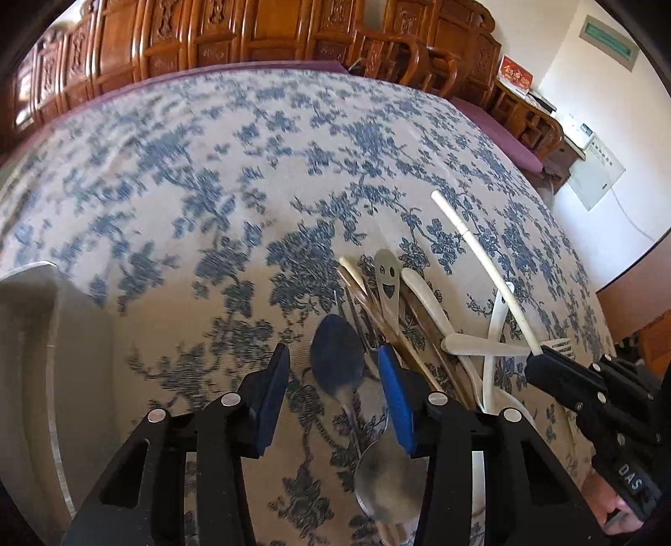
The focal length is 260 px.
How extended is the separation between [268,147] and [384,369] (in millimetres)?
221

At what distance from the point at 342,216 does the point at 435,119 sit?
1.123ft

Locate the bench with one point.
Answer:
(276, 31)

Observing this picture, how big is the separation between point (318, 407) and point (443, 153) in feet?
1.09

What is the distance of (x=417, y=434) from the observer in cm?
6.4

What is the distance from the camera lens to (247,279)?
0.493ft

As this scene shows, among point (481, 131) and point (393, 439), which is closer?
point (393, 439)

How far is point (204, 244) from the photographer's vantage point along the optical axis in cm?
15.5

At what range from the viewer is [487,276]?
195 mm

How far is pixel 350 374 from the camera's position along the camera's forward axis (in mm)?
135

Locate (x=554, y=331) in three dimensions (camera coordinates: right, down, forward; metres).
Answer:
(0.219, 0.045, 0.186)

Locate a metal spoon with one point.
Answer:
[338,357]

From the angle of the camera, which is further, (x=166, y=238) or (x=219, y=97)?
(x=219, y=97)

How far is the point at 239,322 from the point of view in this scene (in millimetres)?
136

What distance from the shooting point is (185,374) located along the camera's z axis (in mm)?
116

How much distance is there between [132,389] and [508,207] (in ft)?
1.33

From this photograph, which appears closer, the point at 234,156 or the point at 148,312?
the point at 148,312

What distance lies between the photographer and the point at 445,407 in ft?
0.24

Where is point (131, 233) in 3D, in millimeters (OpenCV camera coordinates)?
(-152, -39, 146)
